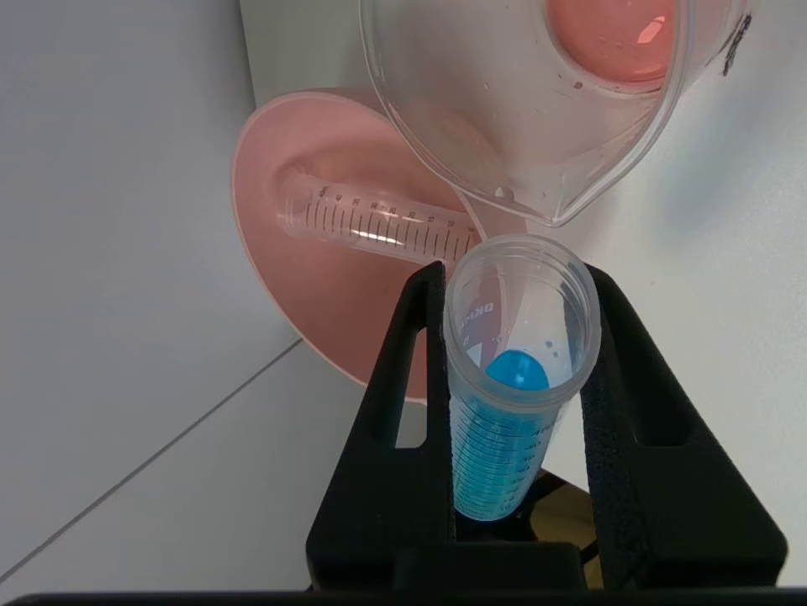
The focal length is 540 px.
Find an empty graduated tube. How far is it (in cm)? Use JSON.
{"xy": [377, 223], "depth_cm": 25.7}
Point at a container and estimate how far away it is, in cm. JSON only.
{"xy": [537, 110], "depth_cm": 23.4}
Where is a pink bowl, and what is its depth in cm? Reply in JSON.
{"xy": [328, 295], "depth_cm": 30.3}
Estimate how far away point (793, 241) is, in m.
0.213
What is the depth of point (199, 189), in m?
0.319
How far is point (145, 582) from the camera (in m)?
0.403
